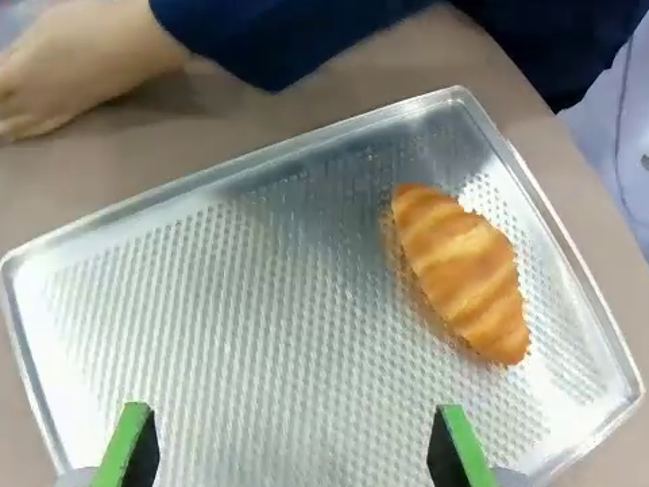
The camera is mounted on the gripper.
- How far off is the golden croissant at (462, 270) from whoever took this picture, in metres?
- Looks like 0.298 m.
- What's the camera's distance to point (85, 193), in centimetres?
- About 33.9 cm from the camera.
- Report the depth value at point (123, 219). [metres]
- Roughly 0.332 m.
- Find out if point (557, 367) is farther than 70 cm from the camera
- No
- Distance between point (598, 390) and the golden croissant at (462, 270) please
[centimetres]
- Estimated: 15.9 cm.
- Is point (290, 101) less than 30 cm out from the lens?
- No
